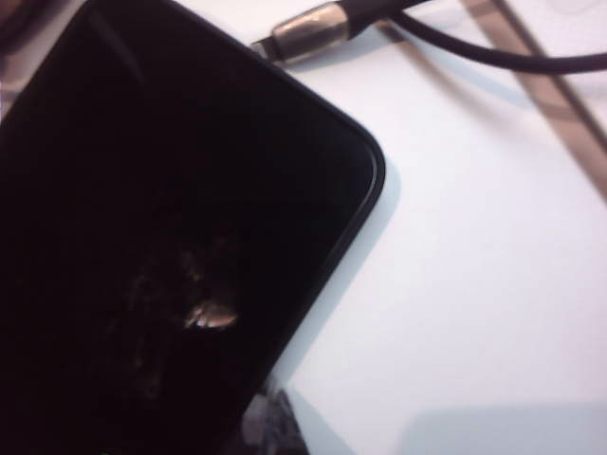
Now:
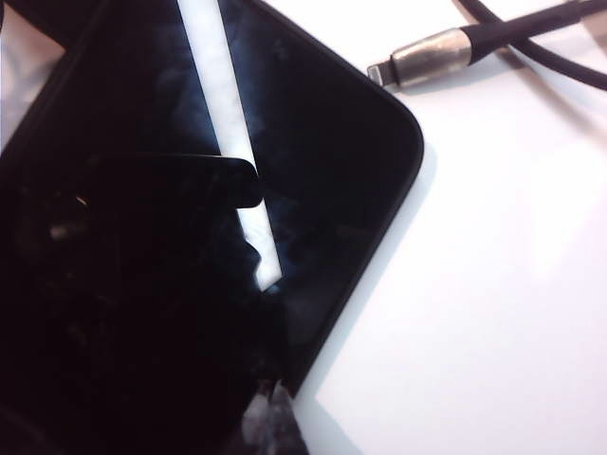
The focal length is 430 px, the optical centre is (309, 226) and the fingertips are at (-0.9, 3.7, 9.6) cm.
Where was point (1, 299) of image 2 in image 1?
out of view
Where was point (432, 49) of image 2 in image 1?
[310, 24]
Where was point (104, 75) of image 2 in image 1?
out of view
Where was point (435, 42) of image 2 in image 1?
[313, 16]
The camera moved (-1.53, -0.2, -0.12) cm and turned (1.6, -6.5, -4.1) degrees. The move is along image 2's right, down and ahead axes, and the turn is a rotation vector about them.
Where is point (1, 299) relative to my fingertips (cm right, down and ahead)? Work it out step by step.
In image 1: out of view, so can't triangulate
Depth by eye ≈ 11.0 cm
Right of the camera = (x − centre x) × depth ÷ focal length = (1 − 309) × 11.0 ÷ 430 = -7.9 cm
Down from the camera = (y − centre y) × depth ÷ focal length = (299 − 226) × 11.0 ÷ 430 = 1.9 cm
Offset = (right, down, depth) − fingertips = (-7.9, 1.9, 11.0) − (-0.9, 3.7, 9.6) = (-7.0, -1.8, 1.4) cm
Between the fingers? no
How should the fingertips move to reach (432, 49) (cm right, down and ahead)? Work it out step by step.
In image 1: (310, 24)
Lens distortion: small
With the camera's turn undone = (310, 24) rotated by (-1.6, 6.5, 4.1) degrees = (373, 39)
Shift in x = 373 − 432 = -59 px
Pixels from centre = 373 − 309 = 64 px
Depth = (focal length × move right − pixels from centre × move ahead) ÷ shift = (430 × (-1.53) − 64 × (-0.12)) ÷ (-59) = (-657.9 − (-7.68)) ÷ (-59) = -650.22 ÷ (-59) = 11.0 cm
Right of the camera = (x − centre x) × depth ÷ focal length = (432 − 309) × 11.0 ÷ 430 = 3.1 cm
Down from the camera = (y − centre y) × depth ÷ focal length = (49 − 226) × 11.0 ÷ 430 = -4.5 cm
Offset = (right, down, depth) − fingertips = (3.1, -4.5, 11.0) − (-0.9, 3.7, 9.6) = (4.0, -8.2, 1.4) cm
Between the fingers? no
